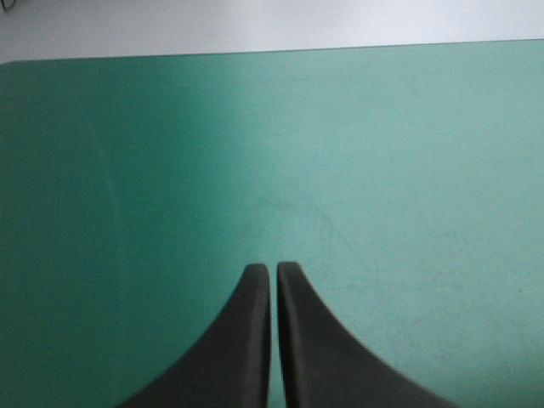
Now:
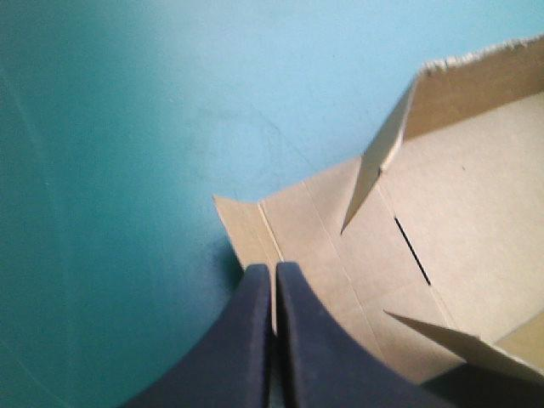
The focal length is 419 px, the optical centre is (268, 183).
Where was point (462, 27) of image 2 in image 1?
[528, 141]
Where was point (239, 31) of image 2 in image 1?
[305, 132]
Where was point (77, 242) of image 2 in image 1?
[135, 308]
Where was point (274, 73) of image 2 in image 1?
[333, 171]
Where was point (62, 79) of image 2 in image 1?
[149, 163]
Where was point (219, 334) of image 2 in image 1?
on the gripper
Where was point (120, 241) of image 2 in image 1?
[171, 313]
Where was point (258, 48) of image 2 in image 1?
[321, 148]
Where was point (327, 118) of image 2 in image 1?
[381, 217]
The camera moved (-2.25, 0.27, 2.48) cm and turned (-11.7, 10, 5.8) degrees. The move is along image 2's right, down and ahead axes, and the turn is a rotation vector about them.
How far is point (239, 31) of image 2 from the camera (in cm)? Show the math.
In image 1: (305, 132)
Lens distortion: small
Corrected for the turn = (305, 132) rotated by (11.7, -10, -5.8) degrees = (221, 42)
Shift in x = 221 − 239 = -18 px
Pixels from centre = 221 − 268 = -47 px
Depth = (focal length × move right − pixels from centre × move ahead) ÷ shift = (419 × (-2.25) − (-47) × 2.48) ÷ (-18) = (-942.75 − (-116.56)) ÷ (-18) = -826.19 ÷ (-18) = 45.9 cm
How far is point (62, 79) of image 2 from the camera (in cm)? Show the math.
In image 1: (149, 163)
Lens distortion: small
Corrected for the turn = (149, 163) rotated by (11.7, -10, -5.8) degrees = (54, 88)
Shift in y = 88 − 79 = 9 px, too small to triangulate
Estimated depth ≈ 41.0 cm
